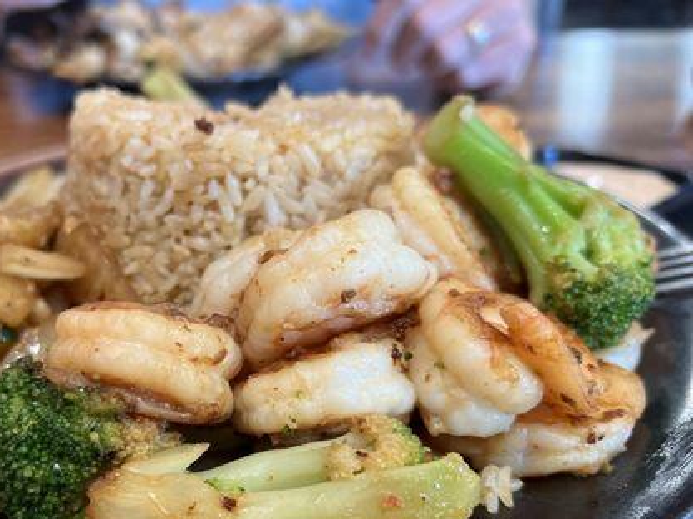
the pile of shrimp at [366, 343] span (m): 0.13
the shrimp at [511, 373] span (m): 0.05
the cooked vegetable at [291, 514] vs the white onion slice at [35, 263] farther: white onion slice
